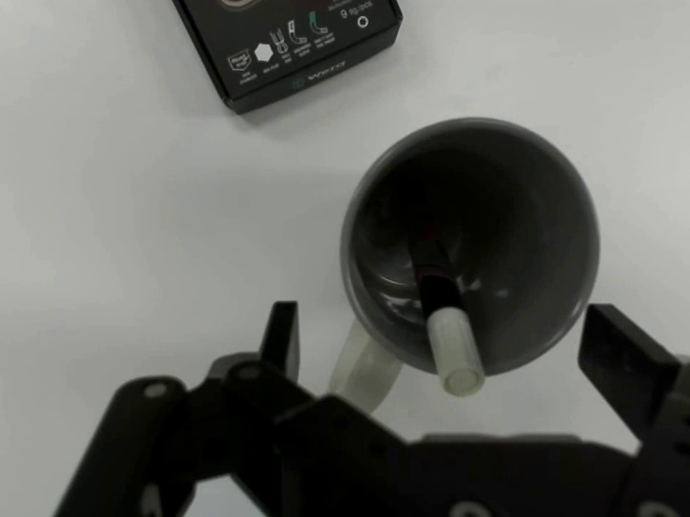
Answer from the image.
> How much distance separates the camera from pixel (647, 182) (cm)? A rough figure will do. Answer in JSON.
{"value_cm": 30}
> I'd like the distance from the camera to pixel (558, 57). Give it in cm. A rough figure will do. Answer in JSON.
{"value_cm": 29}
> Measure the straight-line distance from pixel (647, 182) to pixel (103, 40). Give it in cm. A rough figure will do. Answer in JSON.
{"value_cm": 31}
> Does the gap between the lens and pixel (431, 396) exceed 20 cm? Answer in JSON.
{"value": true}
